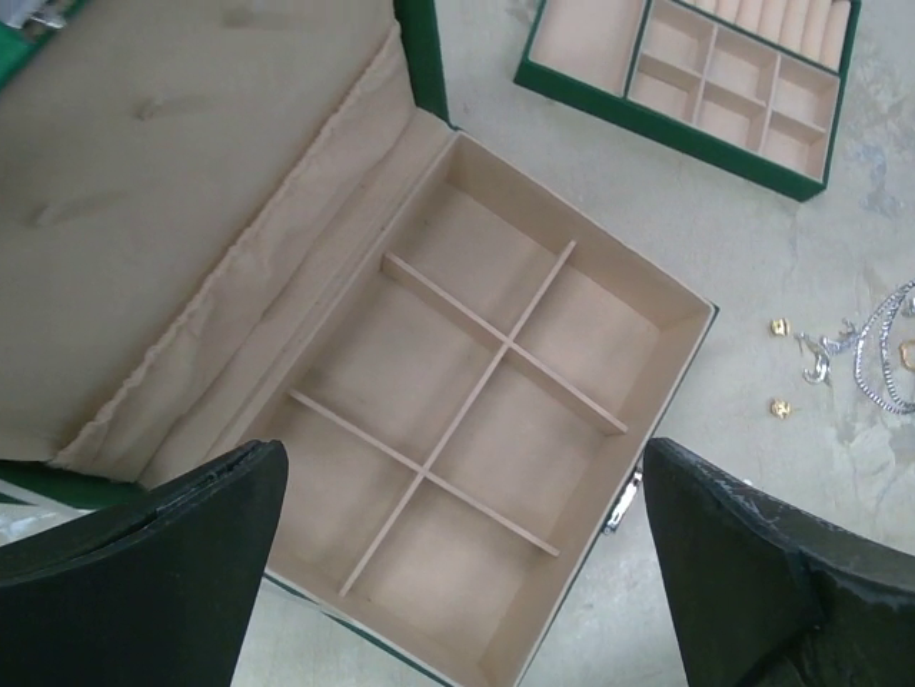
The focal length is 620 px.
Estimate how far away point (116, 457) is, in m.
0.229
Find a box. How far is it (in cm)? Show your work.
Location: (718, 86)
Edge pixels: (527, 43), (841, 102)
Apparent size = √((841 - 527)² + (102 - 43)²) = 319 px
Physical size ≈ 21.9 cm
Distance = focal length × physical size / apparent size = 620 × 21.9 / 319 = 42.6 cm
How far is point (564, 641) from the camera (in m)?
0.338
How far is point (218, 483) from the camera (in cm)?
11.1
